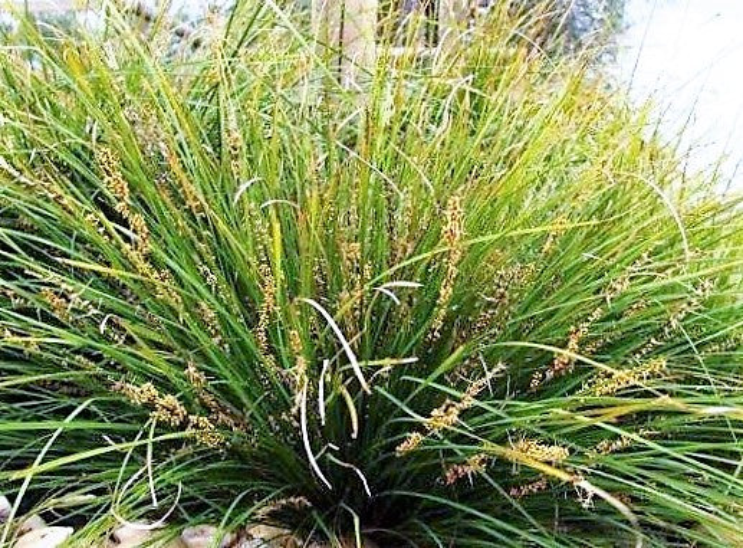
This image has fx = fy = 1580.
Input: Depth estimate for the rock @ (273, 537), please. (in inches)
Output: Roughly 67.8 inches.
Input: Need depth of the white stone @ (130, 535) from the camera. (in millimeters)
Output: Roughly 1752 millimeters.
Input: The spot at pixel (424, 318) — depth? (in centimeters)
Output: Roughly 175.2 centimeters.
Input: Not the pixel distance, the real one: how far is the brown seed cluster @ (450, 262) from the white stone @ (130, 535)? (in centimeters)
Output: Roughly 48.5 centimeters.
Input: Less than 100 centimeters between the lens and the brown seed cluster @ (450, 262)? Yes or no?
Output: No.
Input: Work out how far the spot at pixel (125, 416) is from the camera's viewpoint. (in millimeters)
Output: Roughly 1826 millimeters.
